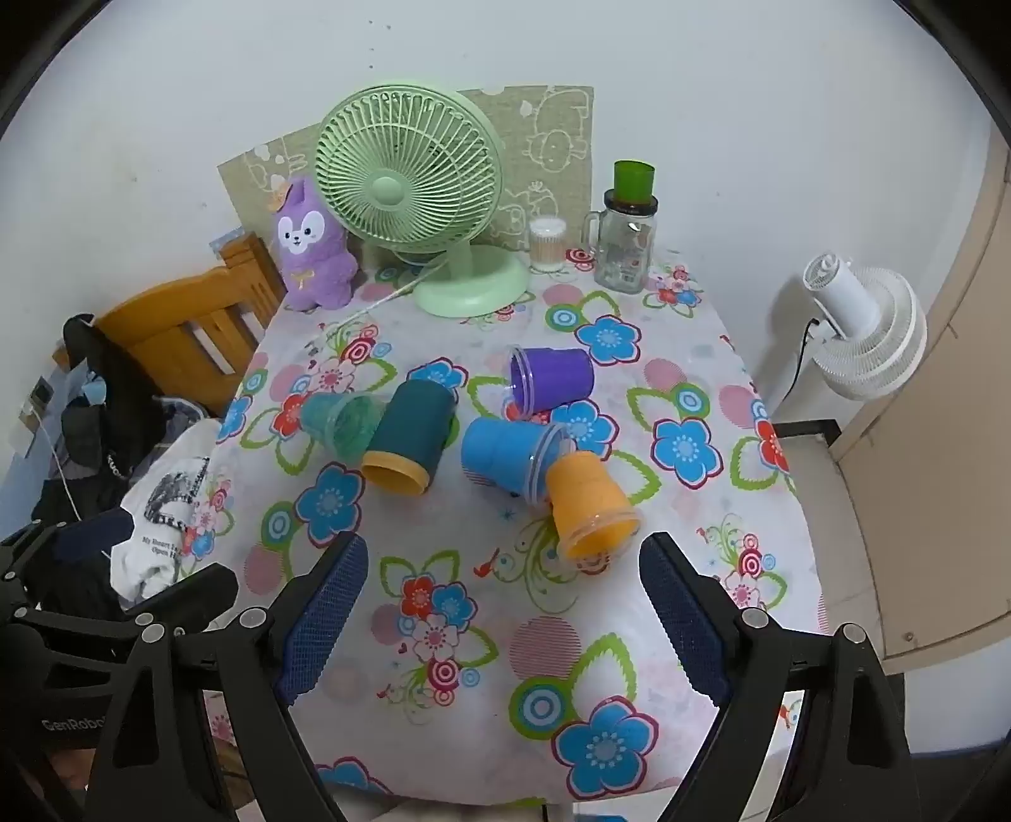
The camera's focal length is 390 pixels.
Please report the distance between the lens and the purple plush toy.
498 millimeters

The green desk fan — depth?
291 millimeters

camera to the orange cup at (594, 515) distance pls
274 millimeters

What's the grasp width for the orange cup at (594, 515)?
59 millimeters

